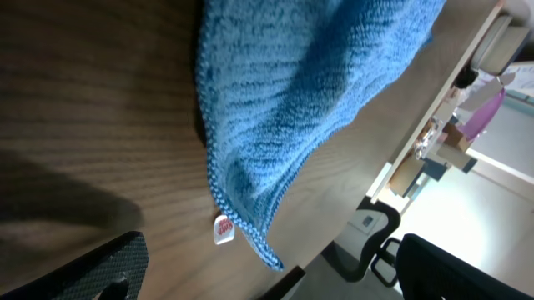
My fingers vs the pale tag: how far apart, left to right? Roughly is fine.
The arm's lateral step to align the jaws with the pale tag is 1 inch left.

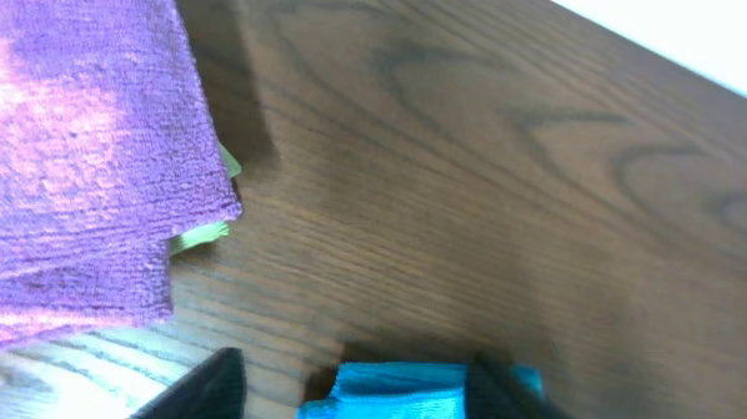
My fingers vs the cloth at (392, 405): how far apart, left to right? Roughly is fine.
The arm's lateral step to align the jaws with the cloth at (392, 405) is 1 inch right.

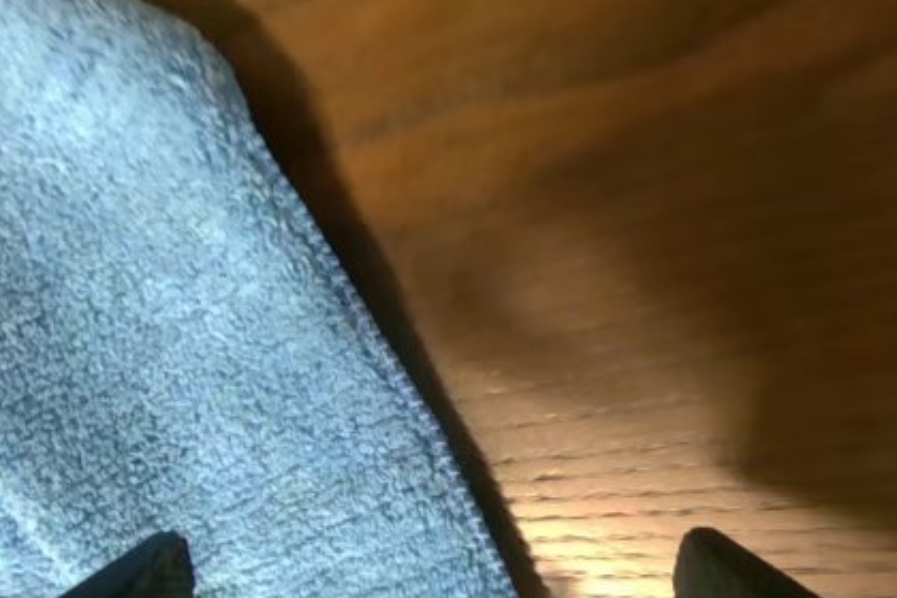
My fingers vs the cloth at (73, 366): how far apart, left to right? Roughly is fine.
The arm's lateral step to align the jaws with the cloth at (73, 366) is 3 inches left.

